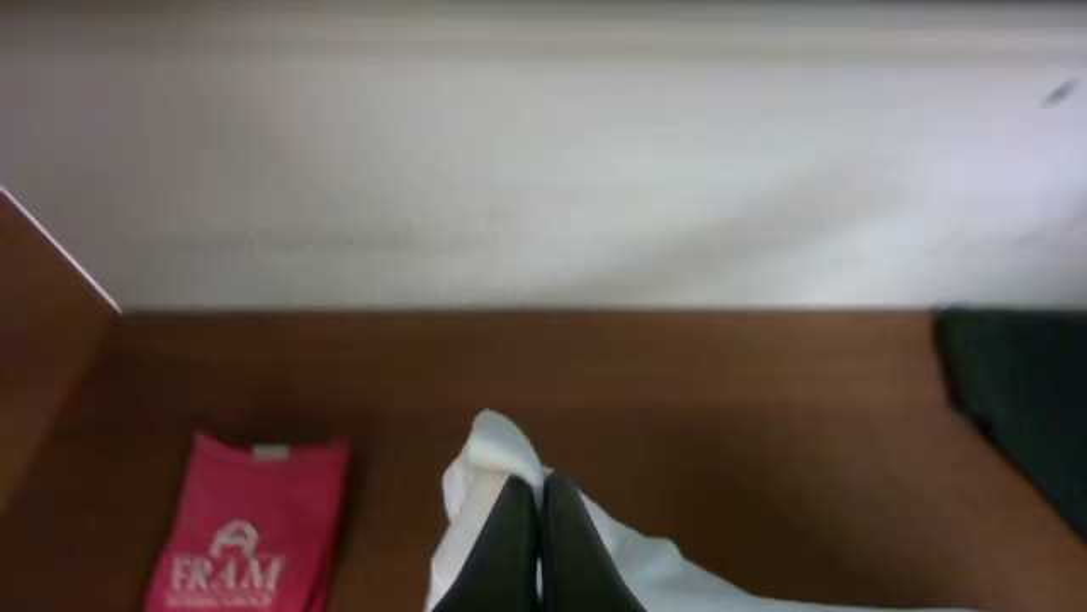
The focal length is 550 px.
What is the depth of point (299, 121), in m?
0.52
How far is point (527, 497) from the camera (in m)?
0.08
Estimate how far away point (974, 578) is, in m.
0.56
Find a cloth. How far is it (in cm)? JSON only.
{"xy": [247, 553], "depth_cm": 50.5}
